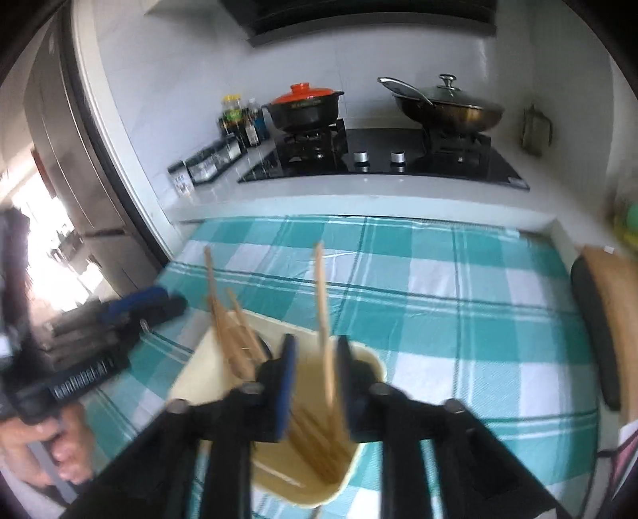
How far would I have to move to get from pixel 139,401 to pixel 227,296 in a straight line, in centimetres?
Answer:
25.0 centimetres
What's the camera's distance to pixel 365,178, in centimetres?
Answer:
49.5 centimetres
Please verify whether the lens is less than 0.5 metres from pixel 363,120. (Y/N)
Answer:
N
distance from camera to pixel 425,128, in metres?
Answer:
0.553 metres
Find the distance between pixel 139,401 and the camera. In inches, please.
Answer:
11.3 inches
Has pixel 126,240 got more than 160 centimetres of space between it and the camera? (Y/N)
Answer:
N
